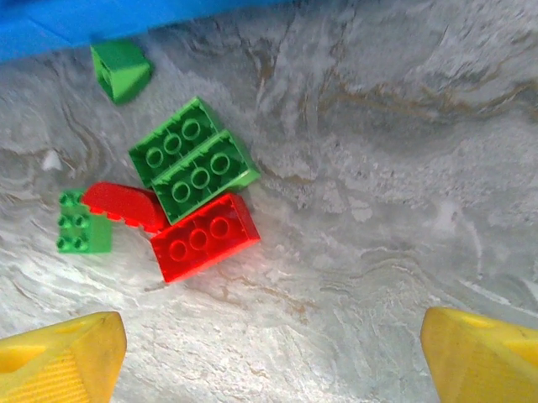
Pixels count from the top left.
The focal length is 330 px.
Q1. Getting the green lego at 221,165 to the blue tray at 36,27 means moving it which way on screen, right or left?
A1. left

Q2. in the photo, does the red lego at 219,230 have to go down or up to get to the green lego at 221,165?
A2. up

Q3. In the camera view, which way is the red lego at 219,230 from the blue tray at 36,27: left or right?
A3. right

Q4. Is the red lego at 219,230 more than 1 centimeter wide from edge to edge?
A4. yes

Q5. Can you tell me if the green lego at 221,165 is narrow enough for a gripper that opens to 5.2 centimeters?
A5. yes

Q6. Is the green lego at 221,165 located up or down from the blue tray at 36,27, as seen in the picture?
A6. down

